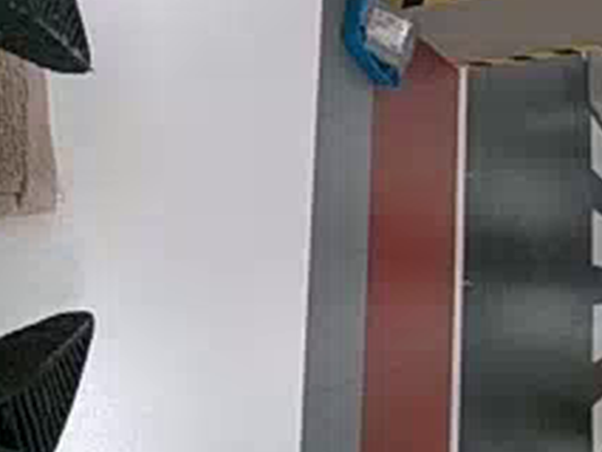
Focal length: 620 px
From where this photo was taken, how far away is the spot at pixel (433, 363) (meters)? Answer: The depth is 2.63 meters.
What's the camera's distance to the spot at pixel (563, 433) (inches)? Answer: Around 187 inches.
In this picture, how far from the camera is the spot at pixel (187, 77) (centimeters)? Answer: That's 29 centimeters.
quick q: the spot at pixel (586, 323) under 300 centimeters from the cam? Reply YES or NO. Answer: NO
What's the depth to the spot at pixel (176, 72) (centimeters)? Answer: The depth is 29 centimeters.
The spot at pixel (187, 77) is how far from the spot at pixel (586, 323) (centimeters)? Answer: Somewhere around 603 centimeters.
